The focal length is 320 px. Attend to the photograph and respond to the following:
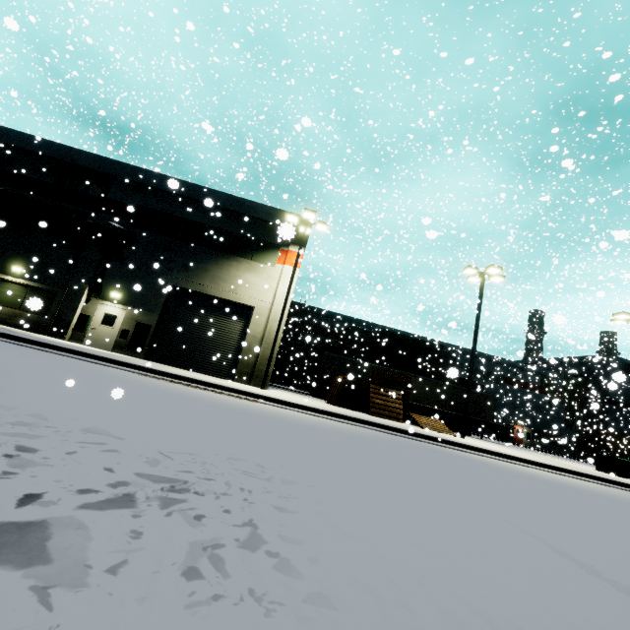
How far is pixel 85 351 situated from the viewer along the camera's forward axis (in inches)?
439

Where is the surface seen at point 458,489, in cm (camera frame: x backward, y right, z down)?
(-489, 223, 271)

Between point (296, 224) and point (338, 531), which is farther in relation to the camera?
point (296, 224)

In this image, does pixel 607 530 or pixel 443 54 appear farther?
pixel 443 54

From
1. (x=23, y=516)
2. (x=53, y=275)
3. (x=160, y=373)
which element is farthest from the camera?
(x=53, y=275)

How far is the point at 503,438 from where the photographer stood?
40.2m

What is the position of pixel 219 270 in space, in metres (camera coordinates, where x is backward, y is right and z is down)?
(-18.88, -5.75, -2.68)

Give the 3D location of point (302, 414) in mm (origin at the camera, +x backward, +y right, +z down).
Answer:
(-10812, -422, 3430)

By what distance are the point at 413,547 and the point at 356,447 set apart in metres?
4.36

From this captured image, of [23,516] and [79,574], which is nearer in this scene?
[79,574]

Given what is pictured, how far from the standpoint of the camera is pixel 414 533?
2.69m

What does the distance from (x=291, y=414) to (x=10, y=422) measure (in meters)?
7.65

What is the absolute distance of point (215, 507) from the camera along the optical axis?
7.27 feet

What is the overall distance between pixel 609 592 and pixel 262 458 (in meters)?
3.25

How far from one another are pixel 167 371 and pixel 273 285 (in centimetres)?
907

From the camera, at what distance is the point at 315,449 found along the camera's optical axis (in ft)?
17.1

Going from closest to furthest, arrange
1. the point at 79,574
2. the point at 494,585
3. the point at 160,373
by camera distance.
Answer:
the point at 79,574 → the point at 494,585 → the point at 160,373

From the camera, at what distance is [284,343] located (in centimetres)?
4056

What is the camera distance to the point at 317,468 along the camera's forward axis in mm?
3996

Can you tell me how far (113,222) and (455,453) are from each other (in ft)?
65.7

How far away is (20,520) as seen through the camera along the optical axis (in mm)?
1558

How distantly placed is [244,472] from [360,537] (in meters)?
1.36

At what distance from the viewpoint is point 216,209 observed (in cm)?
1958
